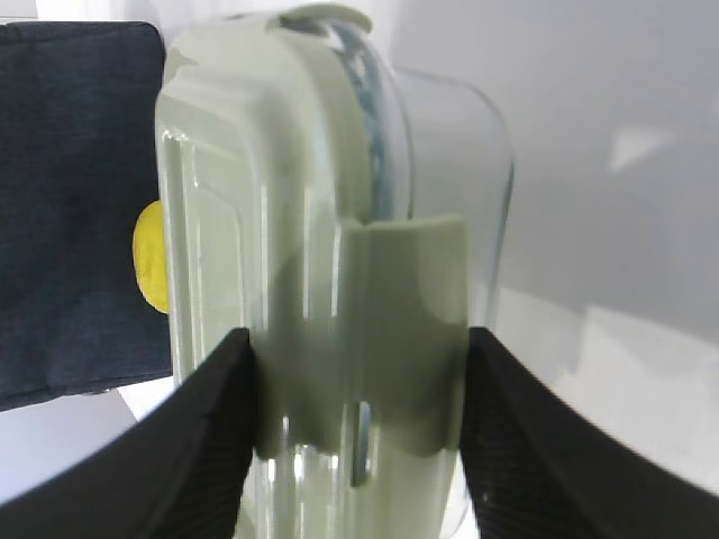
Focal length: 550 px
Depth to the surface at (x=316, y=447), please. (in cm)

About 10.3 cm.

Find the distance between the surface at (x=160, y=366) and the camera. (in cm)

About 37.1 cm.

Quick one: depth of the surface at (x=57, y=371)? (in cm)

About 34.0 cm.

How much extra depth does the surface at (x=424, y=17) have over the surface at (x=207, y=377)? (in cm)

About 5.4 cm.

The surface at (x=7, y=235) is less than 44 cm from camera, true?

Yes.

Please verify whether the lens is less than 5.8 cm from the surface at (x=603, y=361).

No.

